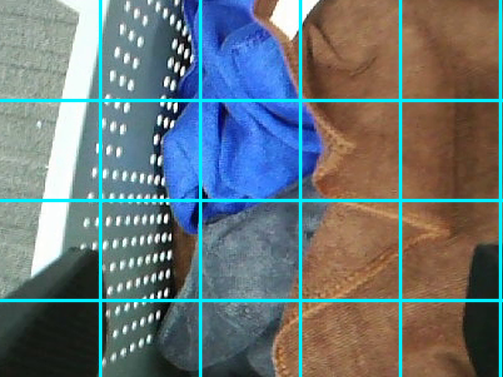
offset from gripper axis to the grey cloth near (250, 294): 1.3cm to the left; 9.8cm down.
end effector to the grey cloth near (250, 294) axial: 13.5cm.
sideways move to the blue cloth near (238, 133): 2.1cm to the left.
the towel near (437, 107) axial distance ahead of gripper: 13.9cm.
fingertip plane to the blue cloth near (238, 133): 19.0cm.
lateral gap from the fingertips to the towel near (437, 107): 6.5cm to the right.
